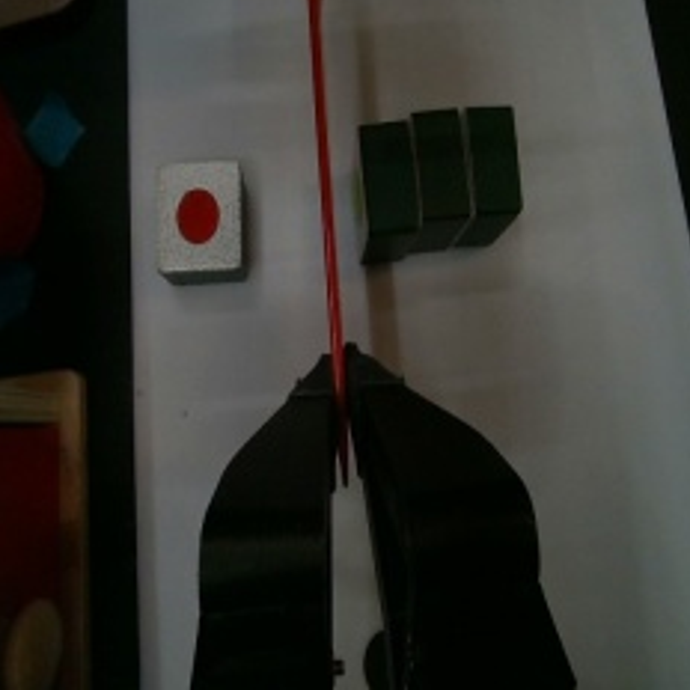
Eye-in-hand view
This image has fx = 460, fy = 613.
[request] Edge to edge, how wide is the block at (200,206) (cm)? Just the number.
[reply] 3.7
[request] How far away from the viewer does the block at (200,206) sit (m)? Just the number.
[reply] 0.202
